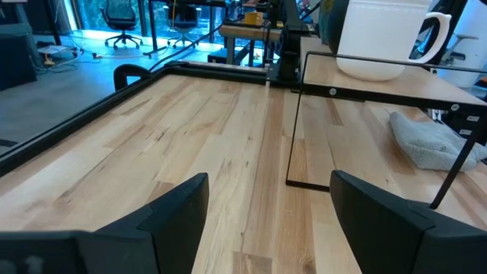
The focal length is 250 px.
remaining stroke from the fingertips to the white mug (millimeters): 210
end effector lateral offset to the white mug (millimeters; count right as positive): 145
